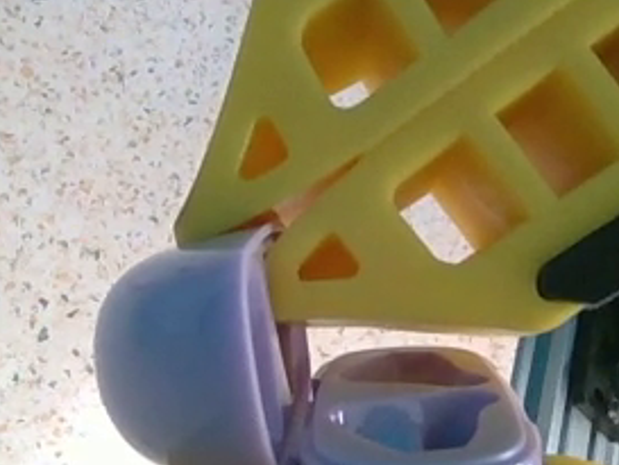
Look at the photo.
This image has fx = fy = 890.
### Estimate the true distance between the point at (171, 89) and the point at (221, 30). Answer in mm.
Around 40 millimeters

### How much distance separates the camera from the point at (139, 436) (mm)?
Around 77 millimeters

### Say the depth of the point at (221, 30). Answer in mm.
Around 355 millimeters

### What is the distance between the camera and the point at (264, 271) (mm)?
Around 83 millimeters

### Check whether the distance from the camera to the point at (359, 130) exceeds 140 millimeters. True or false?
False

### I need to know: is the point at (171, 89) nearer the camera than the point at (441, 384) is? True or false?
False

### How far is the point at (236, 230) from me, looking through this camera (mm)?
Around 92 millimeters

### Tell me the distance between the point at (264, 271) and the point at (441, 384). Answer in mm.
Around 20 millimeters

